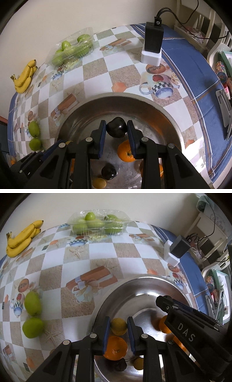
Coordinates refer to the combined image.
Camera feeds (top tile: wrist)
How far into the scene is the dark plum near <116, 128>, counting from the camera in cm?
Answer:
11.2 centimetres.
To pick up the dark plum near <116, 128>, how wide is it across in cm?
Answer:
2.9 centimetres.
